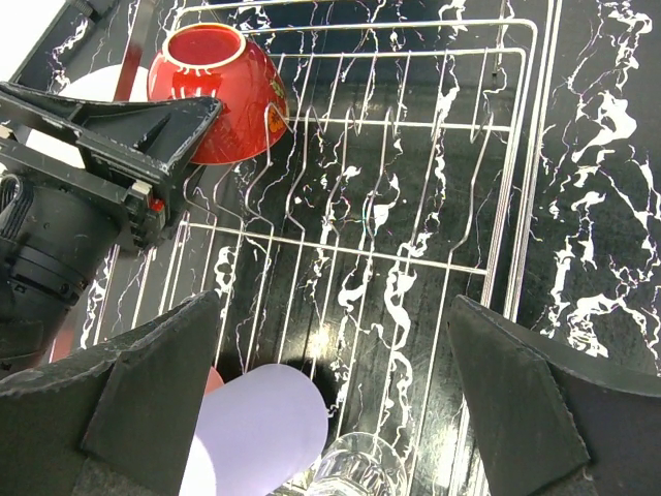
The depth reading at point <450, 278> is 0.322 m.
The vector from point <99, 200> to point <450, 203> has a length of 0.250 m.
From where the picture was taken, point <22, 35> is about 0.491 m away.
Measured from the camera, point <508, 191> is 0.316 m away.
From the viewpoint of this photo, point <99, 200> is 0.223 m away.
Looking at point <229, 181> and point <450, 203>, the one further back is point <229, 181>.
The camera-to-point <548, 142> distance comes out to 0.312 m.
